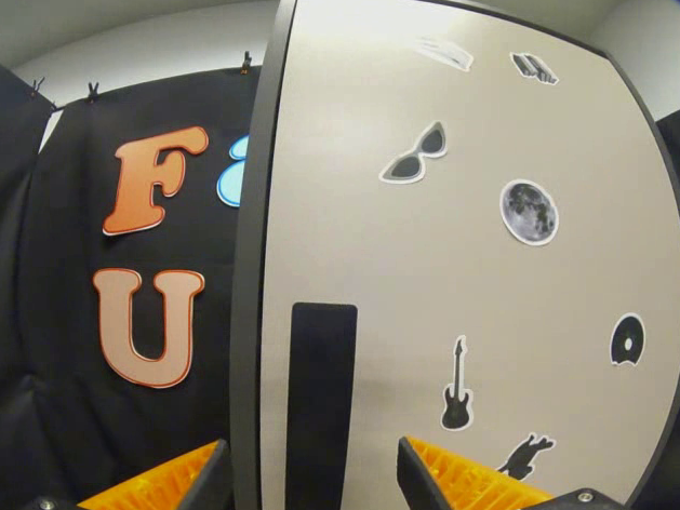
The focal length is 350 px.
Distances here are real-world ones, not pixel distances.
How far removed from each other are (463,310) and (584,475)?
0.197 metres

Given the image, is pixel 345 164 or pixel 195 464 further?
pixel 345 164

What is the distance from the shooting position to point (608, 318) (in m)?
0.198

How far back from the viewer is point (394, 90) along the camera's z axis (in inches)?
8.91

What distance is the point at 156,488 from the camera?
0.078 m

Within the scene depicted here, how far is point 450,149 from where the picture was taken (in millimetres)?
217

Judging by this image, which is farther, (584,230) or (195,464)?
(584,230)

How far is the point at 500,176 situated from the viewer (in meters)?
0.215

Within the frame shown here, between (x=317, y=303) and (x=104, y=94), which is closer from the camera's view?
(x=317, y=303)

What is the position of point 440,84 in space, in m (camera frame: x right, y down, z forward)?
(0.076, -0.148, 0.230)

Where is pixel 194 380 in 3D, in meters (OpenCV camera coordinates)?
(-0.265, 0.256, 0.564)

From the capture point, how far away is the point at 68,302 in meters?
0.596

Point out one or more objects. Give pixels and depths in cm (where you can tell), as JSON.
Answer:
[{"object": "disc", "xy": [626, 339]}, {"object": "moon", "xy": [528, 212], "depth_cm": 21.1}, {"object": "guitar", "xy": [456, 387], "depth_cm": 18.6}]

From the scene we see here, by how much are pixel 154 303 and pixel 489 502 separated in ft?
2.135

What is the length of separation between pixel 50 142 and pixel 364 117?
3.115ft

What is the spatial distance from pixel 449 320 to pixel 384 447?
9.4 centimetres

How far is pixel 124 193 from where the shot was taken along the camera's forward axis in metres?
0.632

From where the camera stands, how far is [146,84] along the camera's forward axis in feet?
2.271
